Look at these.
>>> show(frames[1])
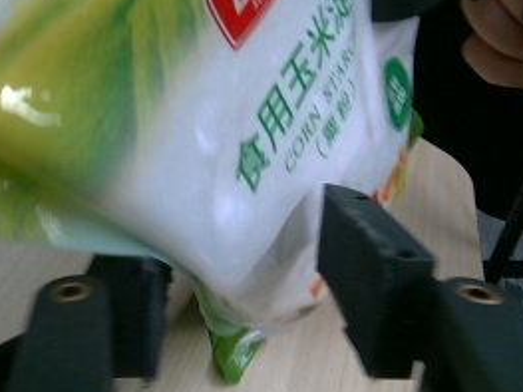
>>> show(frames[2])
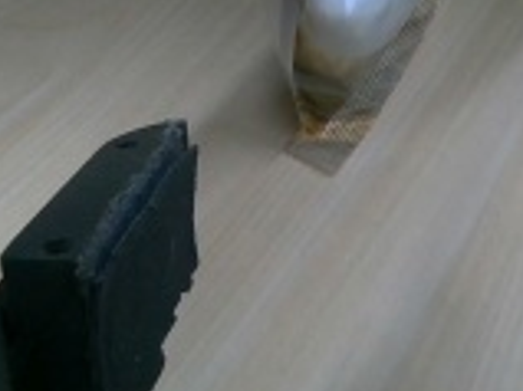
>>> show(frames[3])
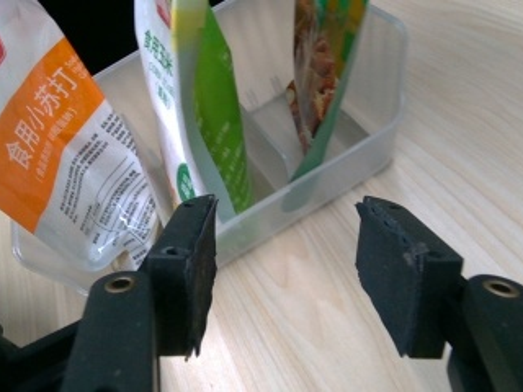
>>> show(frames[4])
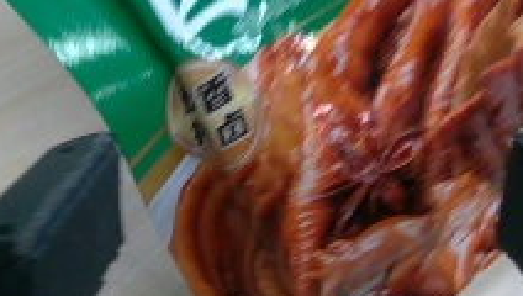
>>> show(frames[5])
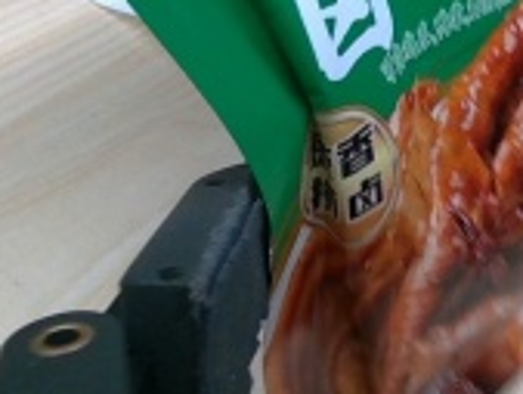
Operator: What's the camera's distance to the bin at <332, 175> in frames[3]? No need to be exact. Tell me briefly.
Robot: About 217 millimetres.
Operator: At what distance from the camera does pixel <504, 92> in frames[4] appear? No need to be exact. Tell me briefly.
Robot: Approximately 147 millimetres.
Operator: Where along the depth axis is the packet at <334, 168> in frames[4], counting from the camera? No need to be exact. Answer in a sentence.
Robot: It's roughly 128 millimetres from the lens.
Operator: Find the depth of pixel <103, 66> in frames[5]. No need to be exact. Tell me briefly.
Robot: 245 millimetres or so.
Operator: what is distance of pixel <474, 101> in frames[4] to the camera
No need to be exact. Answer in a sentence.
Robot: Its depth is about 142 millimetres.
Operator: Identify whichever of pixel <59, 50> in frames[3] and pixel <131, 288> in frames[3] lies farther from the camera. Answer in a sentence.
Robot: The farther one is pixel <59, 50> in frames[3].
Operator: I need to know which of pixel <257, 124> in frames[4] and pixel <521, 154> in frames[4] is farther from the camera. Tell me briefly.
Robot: Looks like pixel <257, 124> in frames[4].
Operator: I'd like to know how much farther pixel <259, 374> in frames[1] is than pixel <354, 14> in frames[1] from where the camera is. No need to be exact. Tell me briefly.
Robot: Approximately 49 millimetres.
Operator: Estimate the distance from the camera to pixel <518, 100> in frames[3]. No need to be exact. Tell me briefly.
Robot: About 253 millimetres from the camera.
